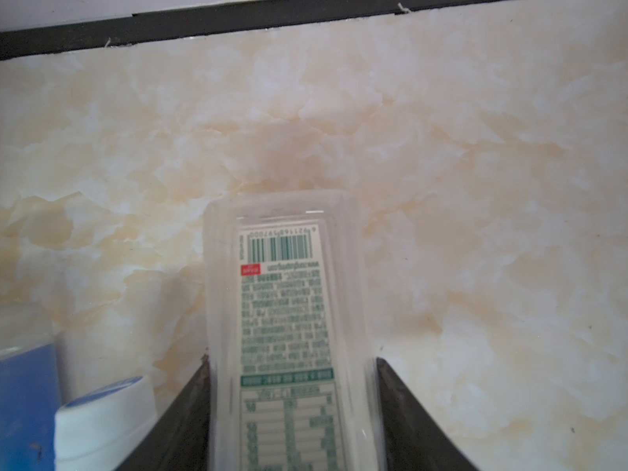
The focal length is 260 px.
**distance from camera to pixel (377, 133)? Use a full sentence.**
Pixel (377, 133) is at a depth of 15.3cm.

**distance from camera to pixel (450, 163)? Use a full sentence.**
Pixel (450, 163) is at a depth of 15.3cm.

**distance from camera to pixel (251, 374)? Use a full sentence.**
Pixel (251, 374) is at a depth of 7.3cm.

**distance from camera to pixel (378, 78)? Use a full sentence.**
Pixel (378, 78) is at a depth of 15.8cm.

